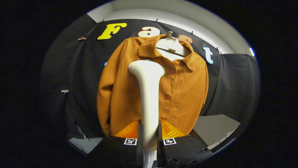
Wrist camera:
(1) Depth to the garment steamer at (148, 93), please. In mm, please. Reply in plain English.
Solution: The garment steamer at (148, 93) lies at roughly 123 mm from the camera.
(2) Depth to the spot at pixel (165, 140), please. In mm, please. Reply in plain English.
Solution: The spot at pixel (165, 140) lies at roughly 62 mm from the camera.
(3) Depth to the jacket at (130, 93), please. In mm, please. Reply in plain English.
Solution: The jacket at (130, 93) lies at roughly 226 mm from the camera.
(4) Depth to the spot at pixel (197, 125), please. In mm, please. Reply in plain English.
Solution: The spot at pixel (197, 125) lies at roughly 294 mm from the camera.
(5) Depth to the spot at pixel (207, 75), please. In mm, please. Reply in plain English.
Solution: The spot at pixel (207, 75) lies at roughly 283 mm from the camera.
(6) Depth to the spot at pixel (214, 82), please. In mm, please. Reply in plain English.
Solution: The spot at pixel (214, 82) lies at roughly 760 mm from the camera.
